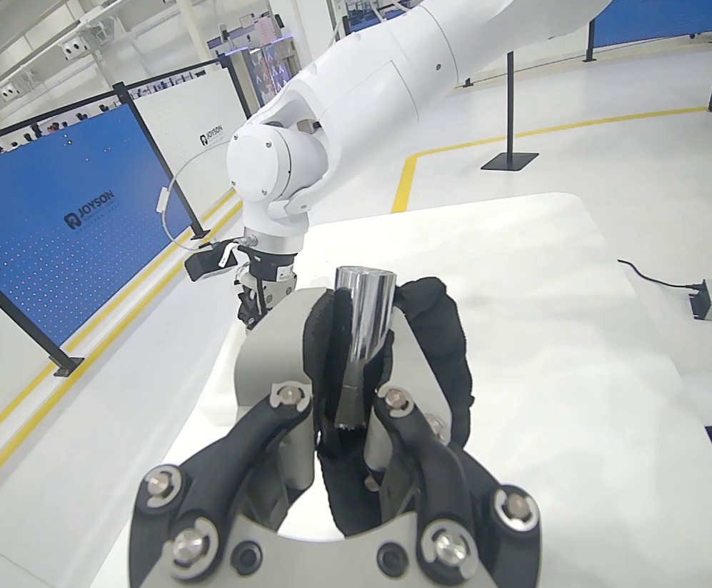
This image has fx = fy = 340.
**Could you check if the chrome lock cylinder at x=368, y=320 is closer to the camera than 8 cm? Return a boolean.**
false

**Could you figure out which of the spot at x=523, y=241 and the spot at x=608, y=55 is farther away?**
It would be the spot at x=608, y=55.

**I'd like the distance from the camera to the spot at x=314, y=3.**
I'd estimate 416 cm.

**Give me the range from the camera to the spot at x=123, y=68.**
Depth: 473 cm.

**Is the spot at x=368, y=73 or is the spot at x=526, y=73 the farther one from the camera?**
The spot at x=526, y=73 is further away.

